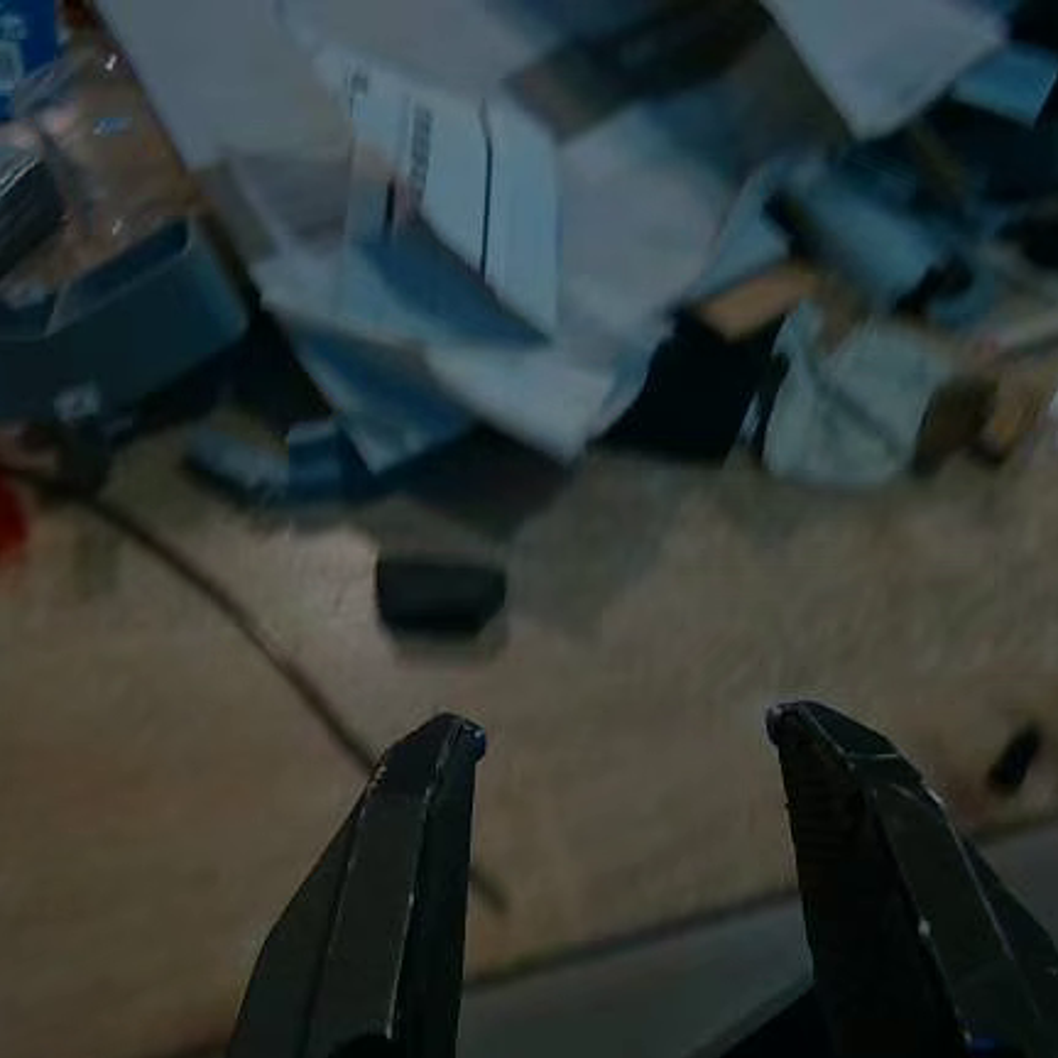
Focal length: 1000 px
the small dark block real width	21 mm.
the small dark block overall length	34 mm.
